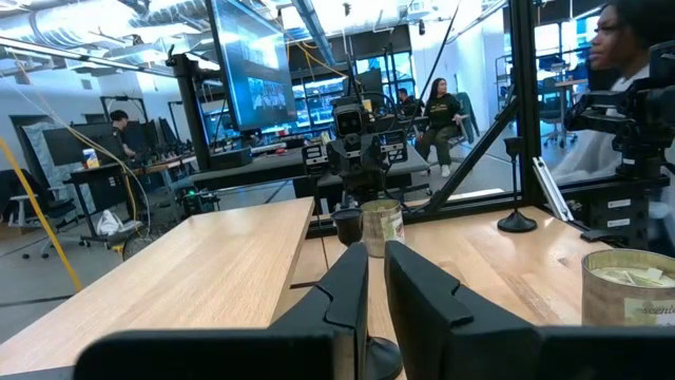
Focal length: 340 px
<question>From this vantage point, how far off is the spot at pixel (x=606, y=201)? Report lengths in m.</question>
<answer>~0.718 metres</answer>
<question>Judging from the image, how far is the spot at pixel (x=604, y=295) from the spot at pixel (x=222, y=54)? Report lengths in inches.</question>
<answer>~42.2 inches</answer>
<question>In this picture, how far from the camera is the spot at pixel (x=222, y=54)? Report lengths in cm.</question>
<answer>~102.9 centimetres</answer>
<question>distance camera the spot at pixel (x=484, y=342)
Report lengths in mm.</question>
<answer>~47 millimetres</answer>
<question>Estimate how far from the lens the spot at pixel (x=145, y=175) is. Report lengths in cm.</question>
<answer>~400.0 centimetres</answer>
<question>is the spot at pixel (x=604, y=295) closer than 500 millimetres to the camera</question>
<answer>yes</answer>
